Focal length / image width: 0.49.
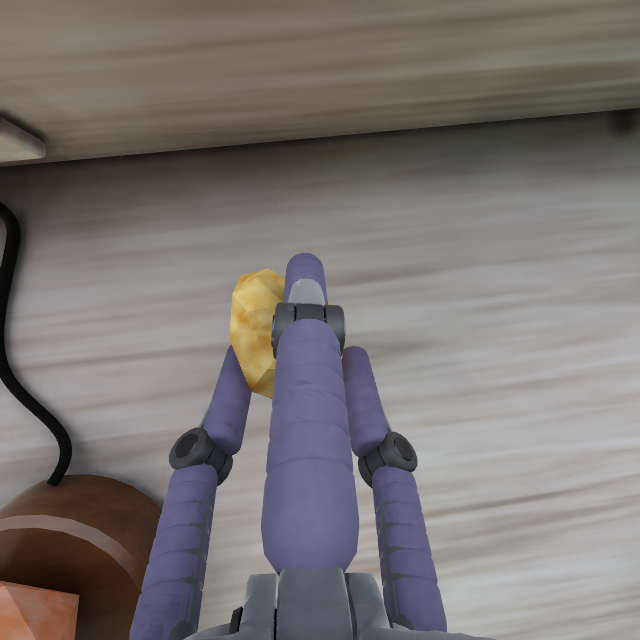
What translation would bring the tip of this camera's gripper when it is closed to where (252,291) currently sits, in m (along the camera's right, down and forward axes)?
(-0.017, -0.021, -0.010)

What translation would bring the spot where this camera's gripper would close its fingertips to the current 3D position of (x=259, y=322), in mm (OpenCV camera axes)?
(-13, -10, -16)

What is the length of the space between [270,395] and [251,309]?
0.04 m

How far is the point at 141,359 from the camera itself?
20.5 centimetres

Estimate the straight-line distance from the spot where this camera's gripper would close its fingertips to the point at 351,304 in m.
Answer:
0.09

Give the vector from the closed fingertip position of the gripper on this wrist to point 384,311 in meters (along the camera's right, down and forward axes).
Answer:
(0.049, -0.016, 0.081)

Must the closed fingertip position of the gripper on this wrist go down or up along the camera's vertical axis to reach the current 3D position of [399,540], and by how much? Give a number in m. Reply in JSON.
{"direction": "down", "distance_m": 0.047}

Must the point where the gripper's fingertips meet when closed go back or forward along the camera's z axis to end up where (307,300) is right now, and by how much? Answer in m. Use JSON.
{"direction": "back", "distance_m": 0.047}

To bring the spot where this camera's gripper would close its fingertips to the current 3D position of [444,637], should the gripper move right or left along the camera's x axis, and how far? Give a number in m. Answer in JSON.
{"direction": "right", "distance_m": 0.021}

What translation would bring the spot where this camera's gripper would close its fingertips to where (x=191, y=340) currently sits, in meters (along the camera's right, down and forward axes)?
(-0.072, 0.002, 0.075)

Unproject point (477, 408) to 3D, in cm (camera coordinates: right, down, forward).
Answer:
(10.6, 6.0, 22.1)

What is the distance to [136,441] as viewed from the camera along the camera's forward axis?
0.687 feet

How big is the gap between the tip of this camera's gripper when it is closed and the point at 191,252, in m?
0.11

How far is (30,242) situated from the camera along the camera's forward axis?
19.4 centimetres

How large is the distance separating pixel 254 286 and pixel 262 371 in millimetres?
31

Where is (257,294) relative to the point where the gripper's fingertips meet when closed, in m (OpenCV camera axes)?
(-0.015, -0.020, -0.011)

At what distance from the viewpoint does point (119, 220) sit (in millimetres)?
196

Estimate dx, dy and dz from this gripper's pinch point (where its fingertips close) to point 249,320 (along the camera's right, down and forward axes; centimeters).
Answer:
(-1.7, -1.0, -1.6)

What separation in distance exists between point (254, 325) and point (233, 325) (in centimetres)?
1.1

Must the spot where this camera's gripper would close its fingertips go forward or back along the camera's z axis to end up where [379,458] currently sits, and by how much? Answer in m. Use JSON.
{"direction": "back", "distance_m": 0.024}
